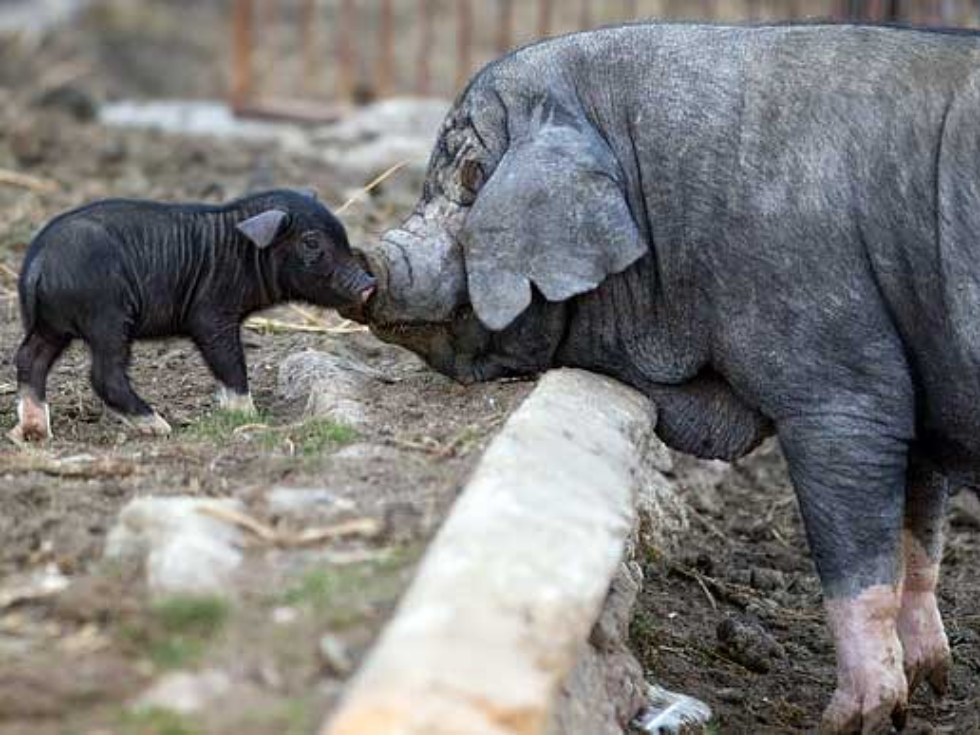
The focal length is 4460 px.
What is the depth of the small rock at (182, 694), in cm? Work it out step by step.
Endpoints: (139, 695), (228, 691)
Actual span: about 16.2 cm
Span in the image = sqrt((228 - 139)^2 + (695 - 691)^2) = 89 px
Depth = focal length * actual span / span in the image = 4460 * 16.2 / 89 = 811.8 cm
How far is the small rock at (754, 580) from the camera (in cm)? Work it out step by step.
Endpoints: (727, 575), (789, 582)
Actual span: about 20.0 cm
Span in the image = sqrt((789 - 727)^2 + (582 - 575)^2) = 62 px
Depth = focal length * actual span / span in the image = 4460 * 20.0 / 62 = 1438.7 cm
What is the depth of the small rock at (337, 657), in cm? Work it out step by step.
Endpoints: (324, 633), (344, 676)
Actual span: about 8.8 cm
Span in the image = sqrt((344 - 324)^2 + (676 - 633)^2) = 47 px
Depth = focal length * actual span / span in the image = 4460 * 8.8 / 47 = 835.1 cm
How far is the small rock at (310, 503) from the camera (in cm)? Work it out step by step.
Endpoints: (266, 501), (354, 501)
Actual span: about 19.3 cm
Span in the image = 354 - 266 = 88 px
Depth = focal length * actual span / span in the image = 4460 * 19.3 / 88 = 978.2 cm
